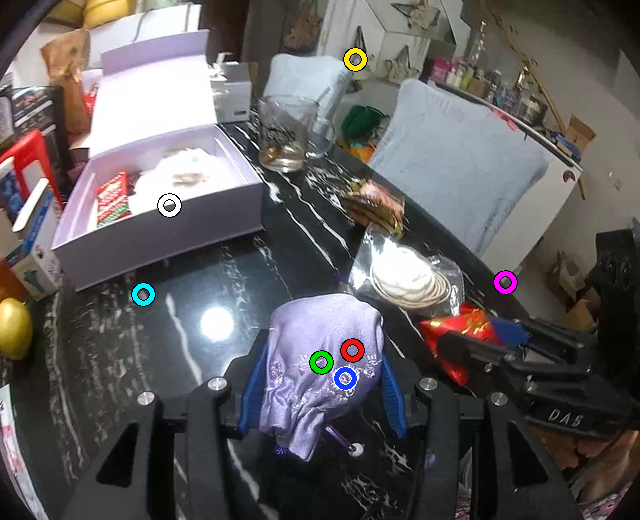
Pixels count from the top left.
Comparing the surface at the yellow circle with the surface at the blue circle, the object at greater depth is the surface at the yellow circle.
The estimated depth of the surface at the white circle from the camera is 0.18 m.
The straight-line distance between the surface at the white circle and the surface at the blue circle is 0.19 m.
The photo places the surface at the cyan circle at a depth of 0.18 m.
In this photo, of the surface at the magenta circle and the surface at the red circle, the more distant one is the surface at the magenta circle.
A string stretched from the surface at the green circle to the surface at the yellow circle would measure 2.27 m.
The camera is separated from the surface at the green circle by 0.09 m.
